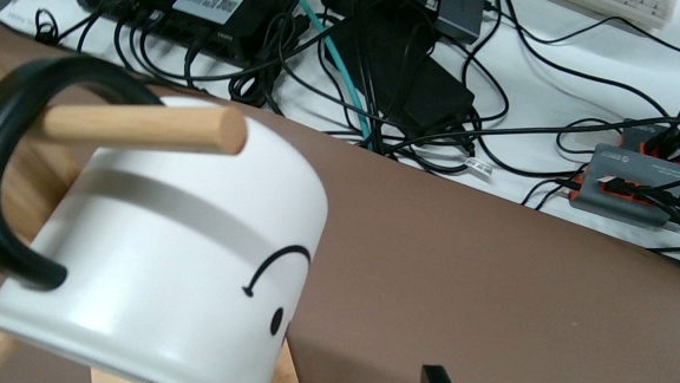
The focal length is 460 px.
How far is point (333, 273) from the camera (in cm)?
43.2
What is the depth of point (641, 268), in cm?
44.9
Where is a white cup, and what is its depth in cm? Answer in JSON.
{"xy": [185, 250], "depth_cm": 12.6}
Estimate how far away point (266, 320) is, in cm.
13.9
